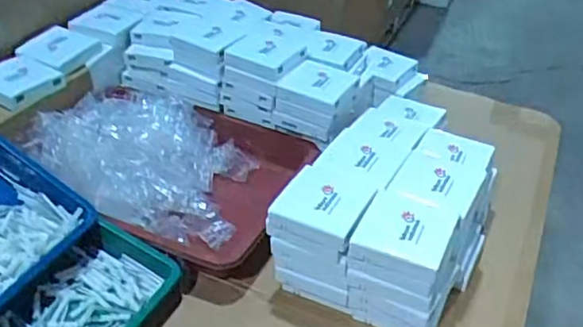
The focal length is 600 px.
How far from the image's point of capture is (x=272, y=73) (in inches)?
30.33

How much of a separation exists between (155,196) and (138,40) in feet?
0.88

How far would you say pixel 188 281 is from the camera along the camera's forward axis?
0.66m

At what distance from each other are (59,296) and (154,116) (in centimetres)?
27.4

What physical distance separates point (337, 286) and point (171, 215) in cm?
22.8

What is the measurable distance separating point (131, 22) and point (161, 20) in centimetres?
4.3

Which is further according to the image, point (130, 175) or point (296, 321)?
point (130, 175)

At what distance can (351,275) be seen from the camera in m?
0.60

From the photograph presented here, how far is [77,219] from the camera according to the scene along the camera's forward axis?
2.121ft

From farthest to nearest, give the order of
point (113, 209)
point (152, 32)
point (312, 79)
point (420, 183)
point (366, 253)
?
point (152, 32)
point (312, 79)
point (113, 209)
point (420, 183)
point (366, 253)

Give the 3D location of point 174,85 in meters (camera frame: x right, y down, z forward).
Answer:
(-0.166, -0.111, 0.852)

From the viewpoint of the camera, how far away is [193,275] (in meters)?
0.66

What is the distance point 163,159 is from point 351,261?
301mm

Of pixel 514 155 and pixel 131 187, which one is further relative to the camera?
pixel 514 155

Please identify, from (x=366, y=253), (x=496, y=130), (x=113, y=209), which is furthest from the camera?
(x=496, y=130)

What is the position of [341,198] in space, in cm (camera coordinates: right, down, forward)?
(5.0, 3.5, 60.2)

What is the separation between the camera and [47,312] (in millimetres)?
597

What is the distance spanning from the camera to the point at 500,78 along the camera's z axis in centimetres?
271.7

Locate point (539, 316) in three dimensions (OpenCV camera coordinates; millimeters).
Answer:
(756, 465, 1834)

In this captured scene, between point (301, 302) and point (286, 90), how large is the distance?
0.886 feet

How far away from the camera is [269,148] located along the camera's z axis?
0.81m

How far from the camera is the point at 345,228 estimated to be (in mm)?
576

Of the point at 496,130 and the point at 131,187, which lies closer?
the point at 131,187
